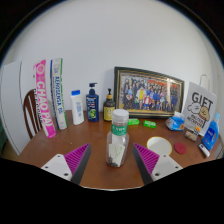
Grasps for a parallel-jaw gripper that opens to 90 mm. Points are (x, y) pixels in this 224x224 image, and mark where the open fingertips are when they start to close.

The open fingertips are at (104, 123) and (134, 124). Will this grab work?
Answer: Yes

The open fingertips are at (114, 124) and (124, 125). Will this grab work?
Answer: No

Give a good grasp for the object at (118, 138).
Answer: [[107, 123], [131, 125]]

